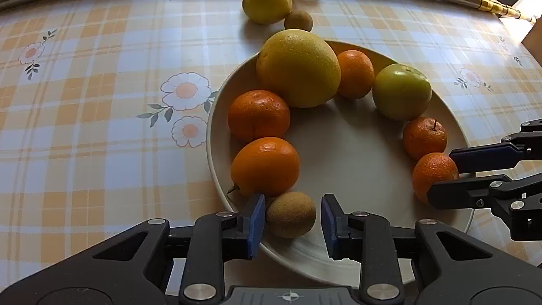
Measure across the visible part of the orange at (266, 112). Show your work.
Physical size: about 3.9 cm
Endpoints: (227, 120), (289, 109)
Apparent size = sqrt((289 - 227)^2 + (120 - 109)^2) = 63 px
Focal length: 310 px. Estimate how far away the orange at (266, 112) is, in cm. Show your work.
Distance from the camera = focal length * physical size / apparent size = 310 * 3.9 / 63 = 19.2 cm
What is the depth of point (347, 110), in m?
0.244
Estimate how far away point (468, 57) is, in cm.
35.0
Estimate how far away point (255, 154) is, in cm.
16.7
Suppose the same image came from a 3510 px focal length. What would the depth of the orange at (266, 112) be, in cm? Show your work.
Distance from the camera = focal length * physical size / apparent size = 3510 * 3.9 / 63 = 217.3 cm
